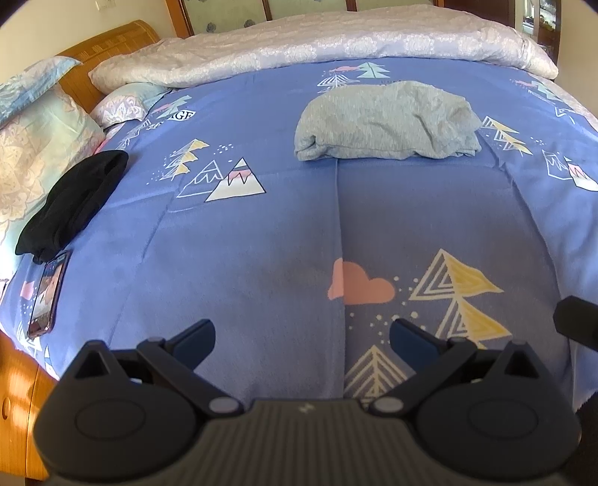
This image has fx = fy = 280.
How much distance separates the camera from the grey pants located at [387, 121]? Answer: Somewhere near 340 millimeters.
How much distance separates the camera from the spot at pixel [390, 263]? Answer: Somewhere near 246 millimeters.
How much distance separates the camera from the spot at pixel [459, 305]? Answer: Somewhere near 207 millimeters.
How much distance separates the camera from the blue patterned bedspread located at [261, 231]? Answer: Somewhere near 300 millimeters.
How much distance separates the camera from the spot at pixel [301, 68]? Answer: Somewhere near 679 millimeters.
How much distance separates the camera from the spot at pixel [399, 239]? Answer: Somewhere near 262 millimeters.
